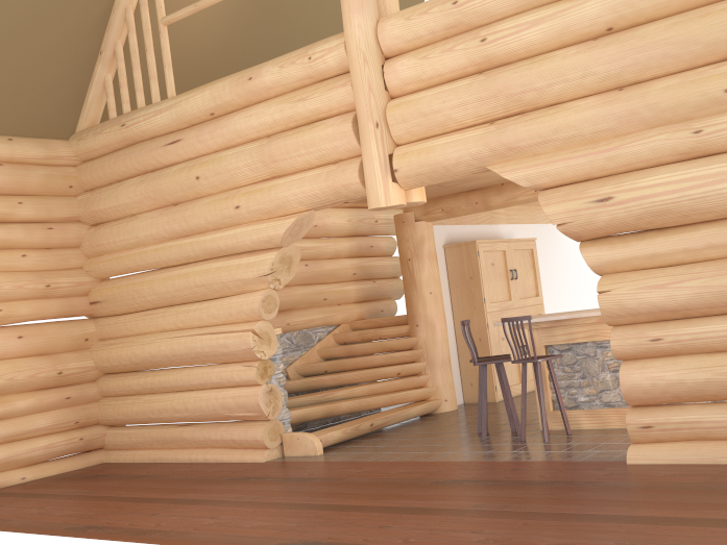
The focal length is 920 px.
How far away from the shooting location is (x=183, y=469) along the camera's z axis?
1091cm

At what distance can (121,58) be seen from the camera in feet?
40.2

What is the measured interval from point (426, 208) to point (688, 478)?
22.6ft

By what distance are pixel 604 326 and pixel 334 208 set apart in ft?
17.9

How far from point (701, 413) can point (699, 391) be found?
18 centimetres

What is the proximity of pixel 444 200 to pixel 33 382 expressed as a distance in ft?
19.5

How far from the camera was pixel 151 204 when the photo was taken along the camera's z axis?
38.8 feet

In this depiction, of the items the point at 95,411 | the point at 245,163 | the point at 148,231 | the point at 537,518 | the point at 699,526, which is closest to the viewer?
the point at 699,526

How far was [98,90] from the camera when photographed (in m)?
12.5

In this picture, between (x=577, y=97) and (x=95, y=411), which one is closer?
(x=577, y=97)

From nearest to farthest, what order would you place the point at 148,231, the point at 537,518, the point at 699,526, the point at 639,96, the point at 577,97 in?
the point at 699,526
the point at 537,518
the point at 639,96
the point at 577,97
the point at 148,231

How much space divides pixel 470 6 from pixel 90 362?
23.2 ft

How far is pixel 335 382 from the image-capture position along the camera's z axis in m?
12.8

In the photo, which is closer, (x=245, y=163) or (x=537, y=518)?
(x=537, y=518)

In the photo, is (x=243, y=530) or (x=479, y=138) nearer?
(x=243, y=530)

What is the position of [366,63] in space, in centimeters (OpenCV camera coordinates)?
(3, -210, 936)

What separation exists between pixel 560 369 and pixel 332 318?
4395mm

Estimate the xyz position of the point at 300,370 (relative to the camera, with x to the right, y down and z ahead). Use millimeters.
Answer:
(-879, 1383, 13022)

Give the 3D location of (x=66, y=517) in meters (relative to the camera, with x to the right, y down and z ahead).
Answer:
(-2.82, 2.33, 8.80)

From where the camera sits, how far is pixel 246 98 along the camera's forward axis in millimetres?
10668

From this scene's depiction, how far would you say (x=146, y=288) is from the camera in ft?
39.0

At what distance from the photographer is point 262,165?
1047 cm

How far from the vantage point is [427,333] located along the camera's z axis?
43.4 feet
